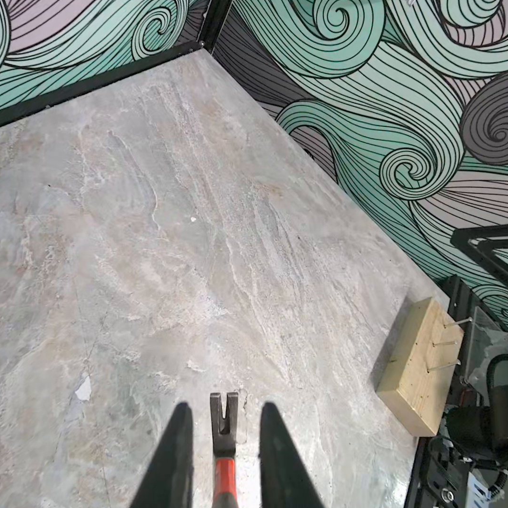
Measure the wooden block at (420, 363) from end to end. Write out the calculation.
True span ≈ 20.8 cm
Edges: (403, 425), (438, 303)
Span in pixels = sqrt((438 - 403)^2 + (425 - 303)^2) = 127 px
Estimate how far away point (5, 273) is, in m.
0.347
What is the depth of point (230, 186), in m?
0.533
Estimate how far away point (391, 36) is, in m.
0.535
